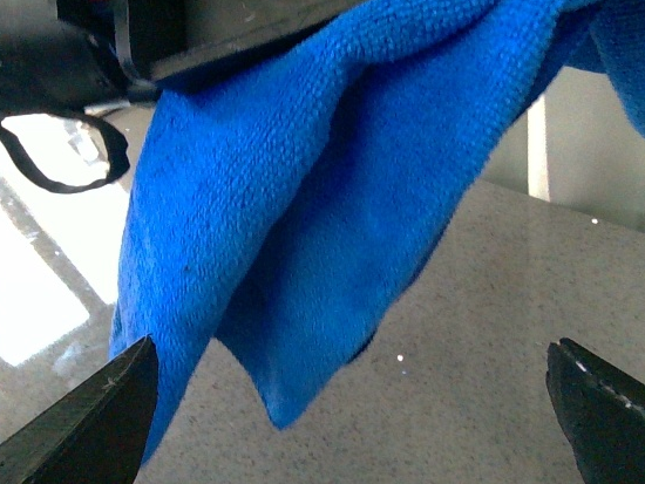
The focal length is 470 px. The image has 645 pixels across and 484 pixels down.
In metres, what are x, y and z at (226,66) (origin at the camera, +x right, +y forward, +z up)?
(-0.025, 0.123, 0.047)

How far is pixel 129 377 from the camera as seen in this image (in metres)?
0.082

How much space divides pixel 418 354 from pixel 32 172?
357mm

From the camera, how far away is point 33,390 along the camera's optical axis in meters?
0.548

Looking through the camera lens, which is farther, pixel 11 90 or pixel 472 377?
pixel 472 377

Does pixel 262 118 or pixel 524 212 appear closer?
pixel 262 118

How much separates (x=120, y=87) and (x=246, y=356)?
0.382 feet

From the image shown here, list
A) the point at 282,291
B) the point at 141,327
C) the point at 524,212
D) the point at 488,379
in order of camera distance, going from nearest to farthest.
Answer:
the point at 141,327 < the point at 282,291 < the point at 488,379 < the point at 524,212

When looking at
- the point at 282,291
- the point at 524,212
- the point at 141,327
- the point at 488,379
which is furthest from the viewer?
the point at 524,212

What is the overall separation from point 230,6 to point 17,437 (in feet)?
0.379

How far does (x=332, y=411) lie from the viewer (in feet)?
1.371

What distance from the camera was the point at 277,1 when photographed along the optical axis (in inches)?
4.80

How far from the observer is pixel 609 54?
129 millimetres

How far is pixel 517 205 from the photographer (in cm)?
58.1

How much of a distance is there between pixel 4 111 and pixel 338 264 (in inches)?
5.29

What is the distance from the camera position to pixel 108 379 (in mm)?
80

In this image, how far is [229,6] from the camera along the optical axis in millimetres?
130

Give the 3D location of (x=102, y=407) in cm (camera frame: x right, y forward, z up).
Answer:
(-3.6, 7.4, -2.7)

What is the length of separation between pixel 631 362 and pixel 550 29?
0.381 metres

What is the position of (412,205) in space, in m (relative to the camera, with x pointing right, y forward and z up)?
(0.023, 0.123, 0.009)

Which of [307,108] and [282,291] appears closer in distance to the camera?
[307,108]

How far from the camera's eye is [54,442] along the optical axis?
0.066 m

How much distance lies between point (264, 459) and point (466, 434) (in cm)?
17.0
